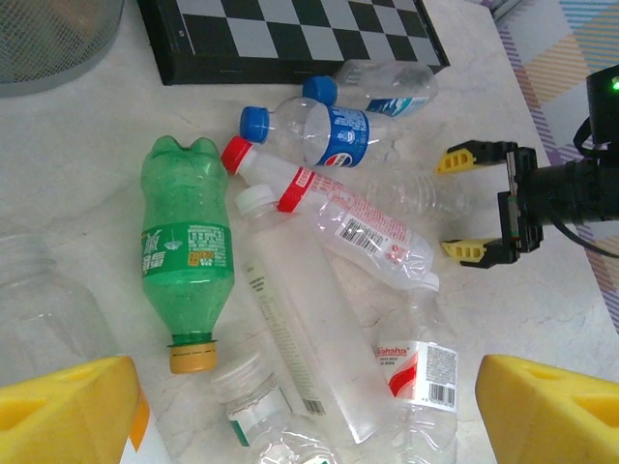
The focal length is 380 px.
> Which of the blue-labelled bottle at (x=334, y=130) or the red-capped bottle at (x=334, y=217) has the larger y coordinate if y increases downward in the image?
The red-capped bottle
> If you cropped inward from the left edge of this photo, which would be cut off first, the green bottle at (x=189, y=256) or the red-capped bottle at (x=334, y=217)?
The green bottle
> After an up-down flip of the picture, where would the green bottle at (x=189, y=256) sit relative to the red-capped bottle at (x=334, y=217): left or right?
Left
